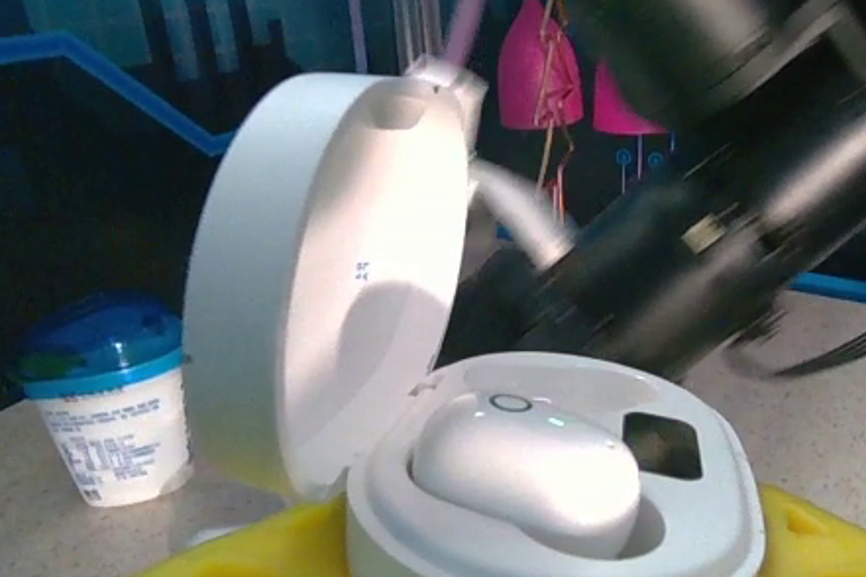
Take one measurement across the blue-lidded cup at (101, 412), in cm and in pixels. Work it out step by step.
True size ≈ 12.8 cm
Opposite edges: (93, 295), (109, 505)
Apparent size = √((109 - 93)² + (505 - 295)²) = 211 px
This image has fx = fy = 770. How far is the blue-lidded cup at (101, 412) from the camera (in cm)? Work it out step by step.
Distance = focal length × true size / apparent size = 770 × 12.8 / 211 = 46.7 cm
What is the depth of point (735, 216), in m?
0.216
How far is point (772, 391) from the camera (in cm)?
55.5
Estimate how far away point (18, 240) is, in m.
0.567
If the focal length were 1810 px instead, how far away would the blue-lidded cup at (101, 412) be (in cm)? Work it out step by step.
Distance = focal length × true size / apparent size = 1810 × 12.8 / 211 = 109.8 cm
